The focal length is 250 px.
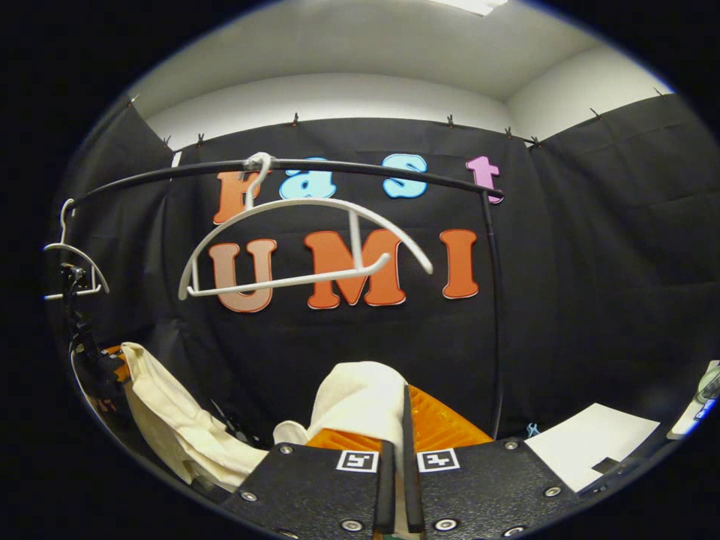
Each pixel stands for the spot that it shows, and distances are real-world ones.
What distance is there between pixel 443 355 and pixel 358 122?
1320 millimetres

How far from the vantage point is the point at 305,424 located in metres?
0.865

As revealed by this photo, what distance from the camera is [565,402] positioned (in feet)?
2.400

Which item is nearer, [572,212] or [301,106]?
[572,212]

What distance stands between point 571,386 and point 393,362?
102.3 centimetres

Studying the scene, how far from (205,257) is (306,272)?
0.470 meters

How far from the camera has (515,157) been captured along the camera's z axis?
1.047 metres

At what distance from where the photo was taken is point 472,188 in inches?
15.61

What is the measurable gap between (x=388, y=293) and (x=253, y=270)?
1.848 feet

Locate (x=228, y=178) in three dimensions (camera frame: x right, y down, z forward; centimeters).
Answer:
(-62.0, -47.2, 90.4)

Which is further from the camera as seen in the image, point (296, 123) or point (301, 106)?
point (301, 106)

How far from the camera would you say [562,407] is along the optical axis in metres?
0.733

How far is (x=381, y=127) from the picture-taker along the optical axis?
3.324 ft

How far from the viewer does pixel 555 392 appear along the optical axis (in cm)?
81.5

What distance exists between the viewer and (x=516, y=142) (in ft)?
3.527

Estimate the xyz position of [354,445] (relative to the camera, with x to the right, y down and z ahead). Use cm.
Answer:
(-0.6, 8.2, 7.4)

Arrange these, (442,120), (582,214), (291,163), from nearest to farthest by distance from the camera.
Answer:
(291,163)
(582,214)
(442,120)

